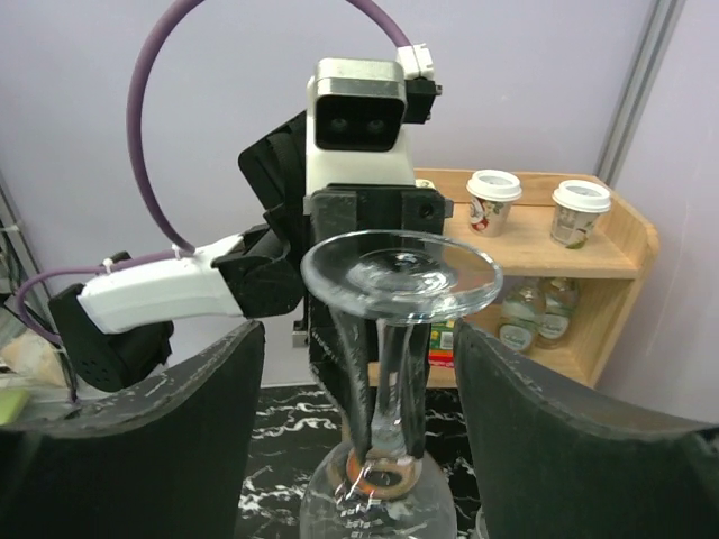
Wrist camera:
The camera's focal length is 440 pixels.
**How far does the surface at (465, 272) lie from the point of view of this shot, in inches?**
5.9 inches.

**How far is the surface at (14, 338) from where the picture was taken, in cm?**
97.1 centimetres.

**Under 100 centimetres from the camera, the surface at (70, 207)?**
Yep.

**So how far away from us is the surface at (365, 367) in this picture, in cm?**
18.5 centimetres.

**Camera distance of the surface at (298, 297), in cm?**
32.9 centimetres.

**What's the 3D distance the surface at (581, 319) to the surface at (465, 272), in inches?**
25.4 inches.

